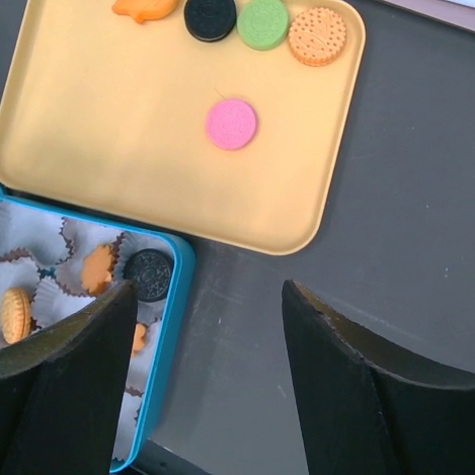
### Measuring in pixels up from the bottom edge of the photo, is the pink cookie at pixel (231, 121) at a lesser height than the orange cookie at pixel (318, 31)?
yes

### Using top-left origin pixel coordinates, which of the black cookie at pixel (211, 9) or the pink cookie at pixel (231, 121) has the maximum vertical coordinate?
the pink cookie

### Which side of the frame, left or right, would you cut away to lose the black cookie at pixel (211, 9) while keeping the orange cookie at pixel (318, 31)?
left

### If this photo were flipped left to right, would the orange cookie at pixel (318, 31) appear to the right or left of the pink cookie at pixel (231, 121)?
left

